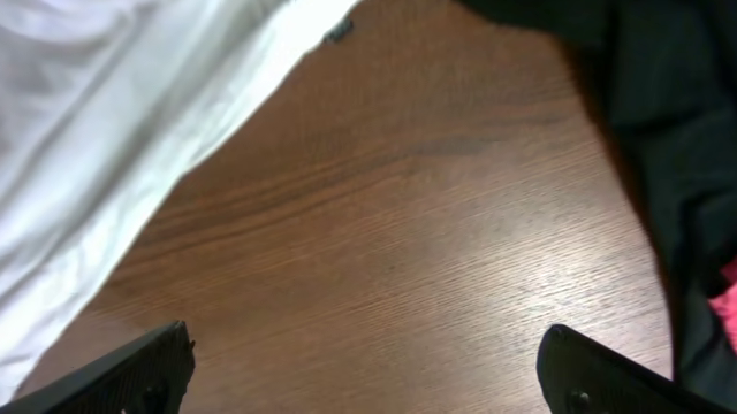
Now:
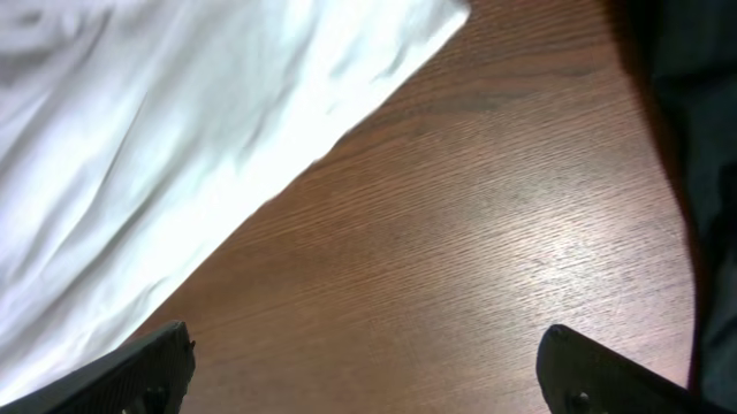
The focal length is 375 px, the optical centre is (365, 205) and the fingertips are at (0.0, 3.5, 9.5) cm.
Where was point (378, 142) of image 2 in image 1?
[375, 181]
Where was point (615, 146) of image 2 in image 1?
[585, 184]
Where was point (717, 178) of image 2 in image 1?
[677, 213]
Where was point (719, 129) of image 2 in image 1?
[672, 170]
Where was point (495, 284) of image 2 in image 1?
[484, 311]
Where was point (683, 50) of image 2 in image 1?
[634, 103]
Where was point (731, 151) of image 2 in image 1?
[686, 190]
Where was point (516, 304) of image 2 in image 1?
[504, 330]
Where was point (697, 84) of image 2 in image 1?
[649, 132]
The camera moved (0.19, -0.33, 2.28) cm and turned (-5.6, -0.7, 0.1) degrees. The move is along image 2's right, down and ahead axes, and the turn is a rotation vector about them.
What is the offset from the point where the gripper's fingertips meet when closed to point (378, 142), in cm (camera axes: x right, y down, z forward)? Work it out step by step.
Same point in image 1: (375, 181)
Lens distortion: small
Without the rotation = (375, 181) rotated by (5.6, 0.7, -0.1) degrees = (380, 144)
Shift in x = 380 - 378 = 2 px, too small to triangulate
Depth by eye: about 20.8 cm
Right of the camera = (x - centre x) * depth / focal length = (378 - 365) * 20.8 / 375 = 0.7 cm
Down from the camera = (y - centre y) * depth / focal length = (142 - 205) * 20.8 / 375 = -3.5 cm
From the fingertips = (right, down, depth) - fingertips = (0.7, -3.5, 20.8) - (0.0, 3.5, 9.5) = (0.7, -7.0, 11.3) cm
If I closed now, would that point be between the fingertips? no
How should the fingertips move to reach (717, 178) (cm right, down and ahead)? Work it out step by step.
Same point in image 1: (677, 213)
Lens distortion: small
Without the rotation = (677, 213) rotated by (5.6, 0.7, -0.1) degrees = (686, 176)
Shift in x = 686 - 717 = -31 px
Pixels from centre = 686 - 365 = 321 px
Depth = (focal length * move right - pixels from centre * move ahead) / shift = (375 * 0.19 - 321 * 2.28) / (-31) = (71.25 - 731.88) / (-31) = -660.63 / (-31) = 21.3 cm
Right of the camera: about 20.3 cm
Down from the camera: about -1.6 cm
From the fingertips = (right, down, depth) - fingertips = (20.3, -1.6, 21.3) - (0.0, 3.5, 9.5) = (20.3, -5.1, 11.8) cm
If I closed now, would that point be between the fingertips? no
